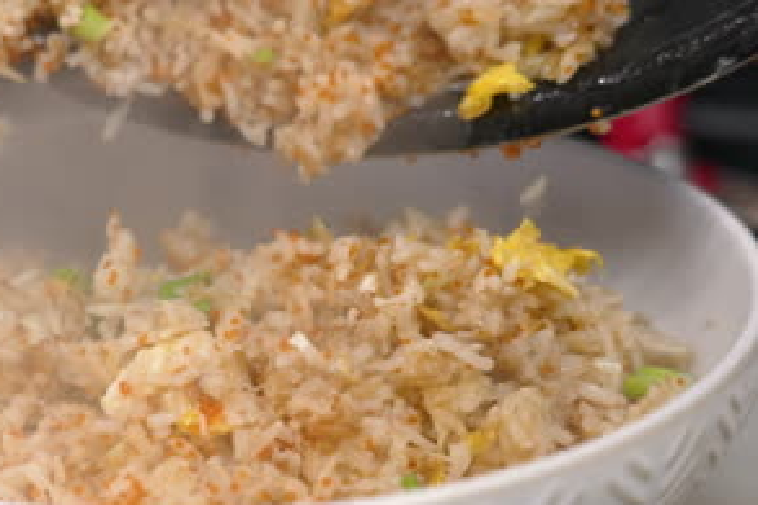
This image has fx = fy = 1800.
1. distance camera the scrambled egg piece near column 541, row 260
35.0 cm.
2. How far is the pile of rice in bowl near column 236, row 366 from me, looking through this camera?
34.0 cm.
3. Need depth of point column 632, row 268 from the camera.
38.7 cm.
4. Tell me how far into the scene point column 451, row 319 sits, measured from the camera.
34.9 cm.
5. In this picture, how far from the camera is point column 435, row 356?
33.4 cm.
